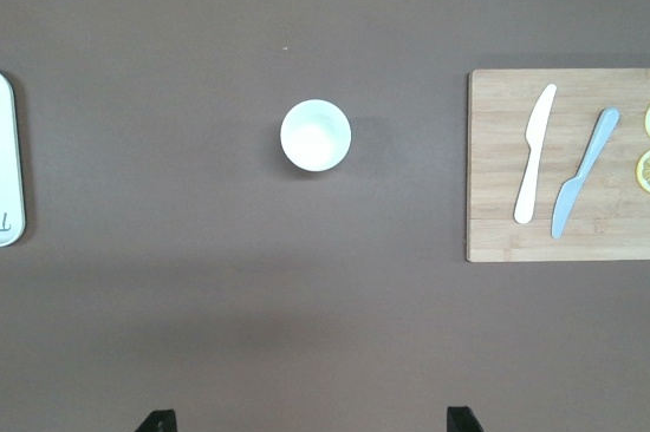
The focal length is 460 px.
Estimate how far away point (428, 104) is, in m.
0.573
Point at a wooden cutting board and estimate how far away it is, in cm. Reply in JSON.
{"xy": [618, 221], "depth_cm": 57.6}
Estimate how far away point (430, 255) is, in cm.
59.3
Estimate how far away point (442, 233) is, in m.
0.590
